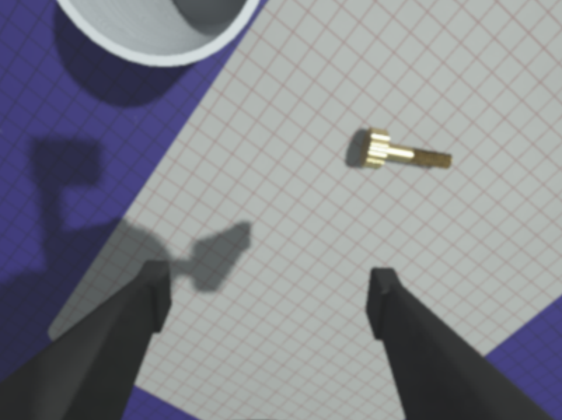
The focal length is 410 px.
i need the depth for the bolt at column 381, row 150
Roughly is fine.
Roughly 238 mm
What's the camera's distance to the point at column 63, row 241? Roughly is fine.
Roughly 288 mm
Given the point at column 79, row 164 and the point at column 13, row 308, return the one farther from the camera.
The point at column 13, row 308
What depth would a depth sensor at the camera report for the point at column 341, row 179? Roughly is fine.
Roughly 270 mm
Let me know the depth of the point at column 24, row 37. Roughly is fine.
Roughly 236 mm
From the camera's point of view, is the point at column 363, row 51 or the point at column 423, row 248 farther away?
The point at column 423, row 248
